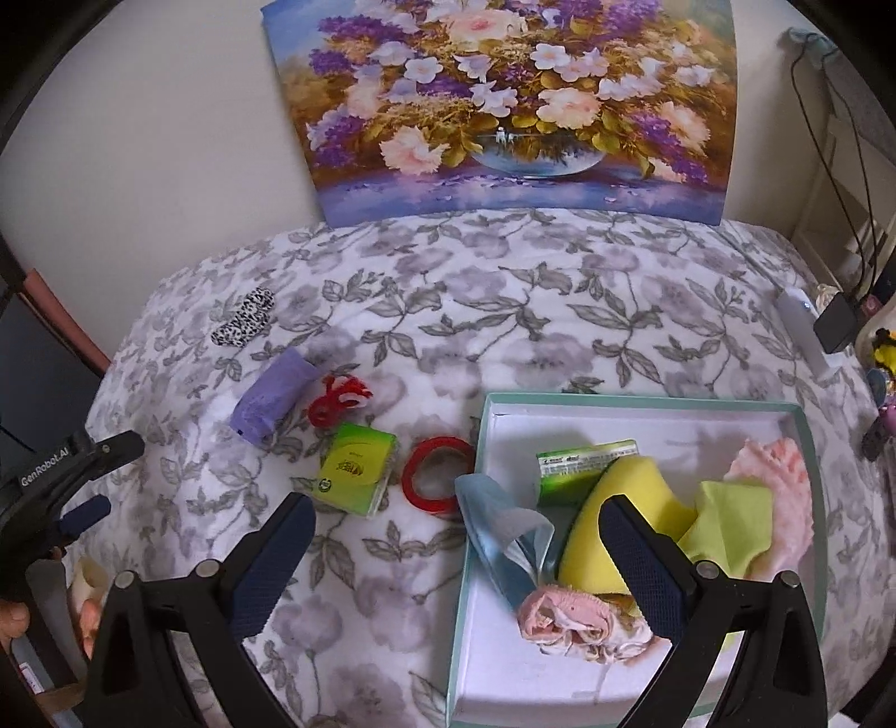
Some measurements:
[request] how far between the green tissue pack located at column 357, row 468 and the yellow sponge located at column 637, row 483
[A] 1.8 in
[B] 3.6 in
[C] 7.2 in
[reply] [C] 7.2 in
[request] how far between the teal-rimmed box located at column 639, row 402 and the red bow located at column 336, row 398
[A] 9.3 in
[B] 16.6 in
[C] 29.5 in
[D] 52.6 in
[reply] [A] 9.3 in
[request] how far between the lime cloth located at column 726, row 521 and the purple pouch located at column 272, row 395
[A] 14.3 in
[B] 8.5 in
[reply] [A] 14.3 in
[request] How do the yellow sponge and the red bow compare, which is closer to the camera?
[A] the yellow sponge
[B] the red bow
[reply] [A] the yellow sponge
